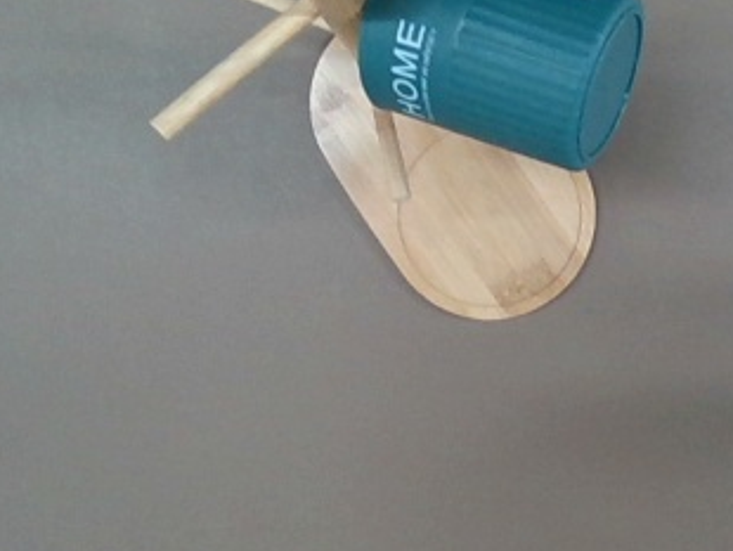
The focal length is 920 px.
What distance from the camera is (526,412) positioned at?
614mm

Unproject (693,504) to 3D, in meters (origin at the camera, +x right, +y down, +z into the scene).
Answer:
(0.227, 0.160, 0.608)

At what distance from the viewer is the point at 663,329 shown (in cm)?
60.0

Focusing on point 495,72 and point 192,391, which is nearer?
point 495,72

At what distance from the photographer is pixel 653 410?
60.5cm

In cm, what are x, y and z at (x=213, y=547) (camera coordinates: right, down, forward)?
(-10.0, 18.4, 64.2)

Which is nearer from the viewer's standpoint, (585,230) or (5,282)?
(585,230)

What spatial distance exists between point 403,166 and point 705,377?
25.0 centimetres

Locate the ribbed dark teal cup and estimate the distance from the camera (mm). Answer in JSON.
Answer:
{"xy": [502, 55], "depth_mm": 348}

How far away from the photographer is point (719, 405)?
60.0cm

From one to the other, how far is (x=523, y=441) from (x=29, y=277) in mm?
340

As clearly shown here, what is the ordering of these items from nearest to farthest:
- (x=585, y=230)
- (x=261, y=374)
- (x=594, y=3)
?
1. (x=594, y=3)
2. (x=585, y=230)
3. (x=261, y=374)

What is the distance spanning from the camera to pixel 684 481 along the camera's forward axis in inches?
23.90

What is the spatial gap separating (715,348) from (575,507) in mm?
146

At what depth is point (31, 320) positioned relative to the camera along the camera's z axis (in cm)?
64.0

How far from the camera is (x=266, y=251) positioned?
0.622 metres

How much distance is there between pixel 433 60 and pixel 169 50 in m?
0.302

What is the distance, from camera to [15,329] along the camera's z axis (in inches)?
25.26
